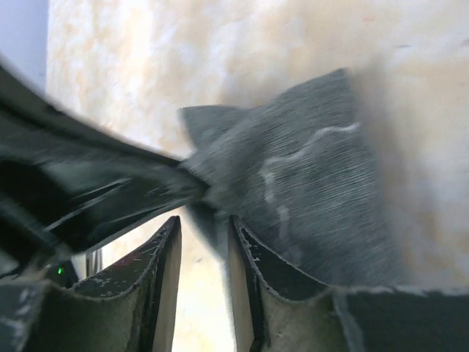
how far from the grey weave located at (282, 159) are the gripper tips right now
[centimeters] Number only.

4.7

